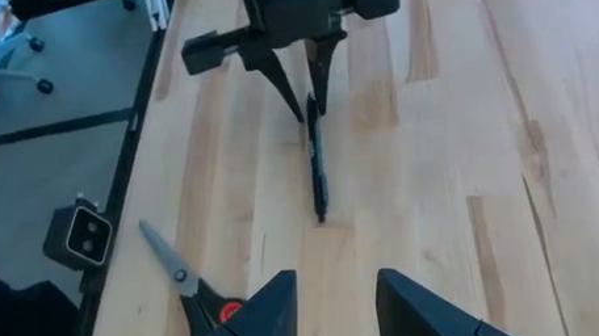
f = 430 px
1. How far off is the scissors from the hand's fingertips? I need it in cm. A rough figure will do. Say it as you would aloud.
Twenty-five centimetres.
